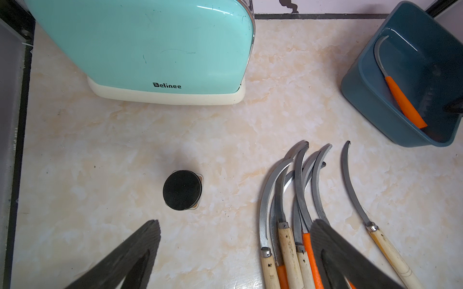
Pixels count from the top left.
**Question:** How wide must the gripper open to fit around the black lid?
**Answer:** 4.2 centimetres

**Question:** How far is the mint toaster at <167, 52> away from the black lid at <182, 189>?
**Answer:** 15.6 centimetres

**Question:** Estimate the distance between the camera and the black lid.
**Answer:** 18.3 centimetres

